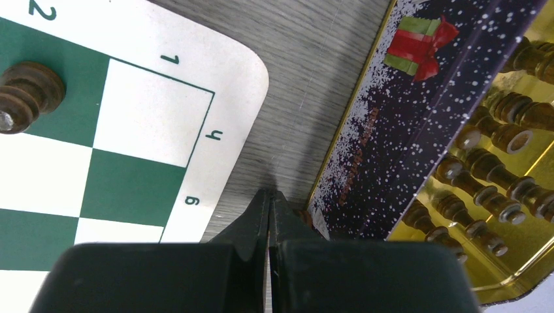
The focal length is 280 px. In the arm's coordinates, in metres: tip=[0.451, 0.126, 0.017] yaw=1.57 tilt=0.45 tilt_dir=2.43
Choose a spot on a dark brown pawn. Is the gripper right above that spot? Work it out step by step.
Dark brown pawn: pixel (31, 85)
Going straight down, the gripper lands at: (267, 193)
Gap right in the picture ≈ -0.076 m
Gap up in the picture ≈ 0.069 m
Picture right, in the arm's axes = (cos(yaw), sin(yaw)) = (cos(1.57), sin(1.57)) = (0.001, 1.000)
Picture up, in the arm's axes = (-sin(yaw), cos(yaw)) = (-1.000, 0.001)
Move = gap right * picture right + gap up * picture up = -0.076 * (0.001, 1.000) + 0.069 * (-1.000, 0.001) = (-0.069, -0.076) m
Target = tip + move = (0.451, 0.126) + (-0.069, -0.076) = (0.382, 0.050) m
Length of the move = sqrt((-0.069)^2 + (-0.076)^2) = 0.103 m
Lined up (within 0.02 m)? 0.103 >= 0.02, so no
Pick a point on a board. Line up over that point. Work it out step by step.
Board: pixel (118, 165)
Going straight down, the gripper lands at: (267, 193)
Gap right in the picture ≈ -0.065 m
Gap up in the picture ≈ 0.030 m
Picture right, in the arm's axes = (cos(yaw), sin(yaw)) = (cos(1.57), sin(1.57)) = (0.001, 1.000)
Picture up, in the arm's axes = (-sin(yaw), cos(yaw)) = (-1.000, 0.001)
Move = gap right * picture right + gap up * picture up = -0.065 * (0.001, 1.000) + 0.030 * (-1.000, 0.001) = (-0.030, -0.065) m
Target = tip + move = (0.451, 0.126) + (-0.030, -0.065) = (0.421, 0.061) m
Length of the move = sqrt((-0.030)^2 + (-0.065)^2) = 0.072 m
Already lined up (within 0.02 m)? 0.072 >= 0.02, so no
